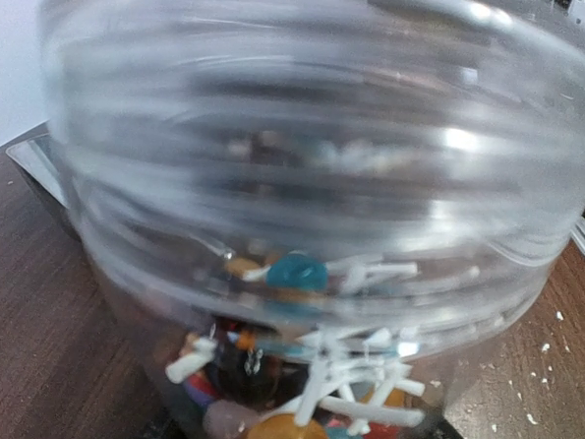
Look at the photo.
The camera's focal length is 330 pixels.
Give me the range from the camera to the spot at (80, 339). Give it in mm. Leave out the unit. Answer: 127
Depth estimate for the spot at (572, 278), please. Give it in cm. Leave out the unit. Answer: 17.5
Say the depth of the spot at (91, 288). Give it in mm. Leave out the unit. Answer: 154
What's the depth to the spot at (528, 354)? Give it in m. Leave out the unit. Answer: 0.128
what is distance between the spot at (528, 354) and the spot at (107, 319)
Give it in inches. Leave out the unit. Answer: 8.3
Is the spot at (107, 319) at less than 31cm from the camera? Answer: yep
